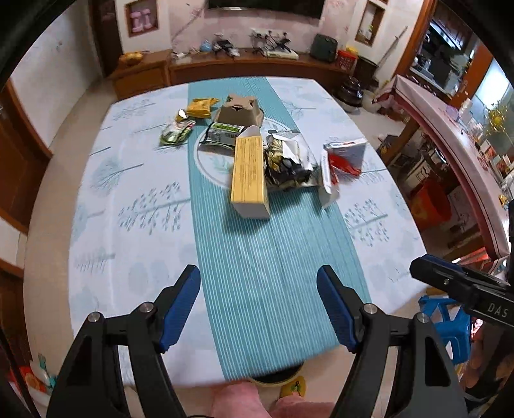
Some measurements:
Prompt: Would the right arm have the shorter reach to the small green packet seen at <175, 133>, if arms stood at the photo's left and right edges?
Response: no

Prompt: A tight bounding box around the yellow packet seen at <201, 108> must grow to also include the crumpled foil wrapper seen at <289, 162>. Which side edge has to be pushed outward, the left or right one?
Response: right

